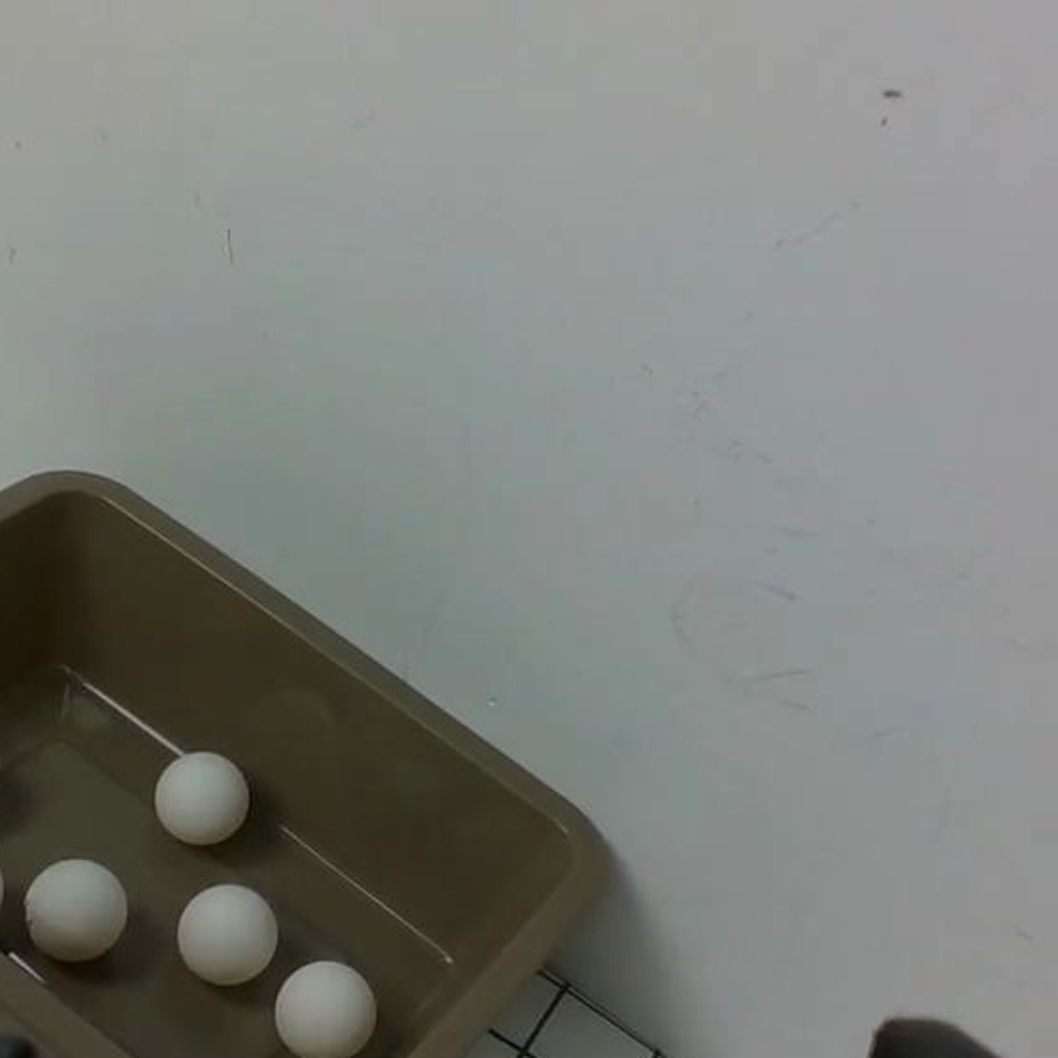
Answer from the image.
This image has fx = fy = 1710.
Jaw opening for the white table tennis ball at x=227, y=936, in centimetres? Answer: 4
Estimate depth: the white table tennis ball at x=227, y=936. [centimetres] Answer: 67
